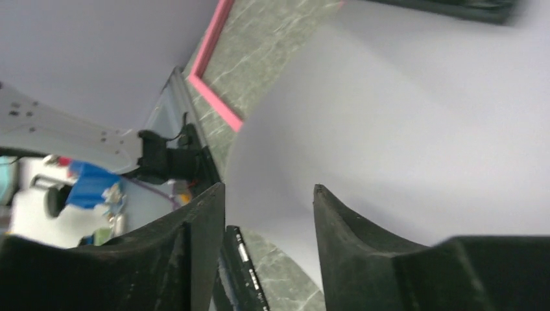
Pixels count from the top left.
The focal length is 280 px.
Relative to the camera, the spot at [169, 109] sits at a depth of 716 mm.
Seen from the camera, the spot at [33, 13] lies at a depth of 516 mm.
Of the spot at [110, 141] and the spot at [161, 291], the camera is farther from the spot at [110, 141].
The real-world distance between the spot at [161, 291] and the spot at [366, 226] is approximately 61 mm.
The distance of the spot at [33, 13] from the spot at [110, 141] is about 328 mm.
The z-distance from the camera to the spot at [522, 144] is 156 mm.
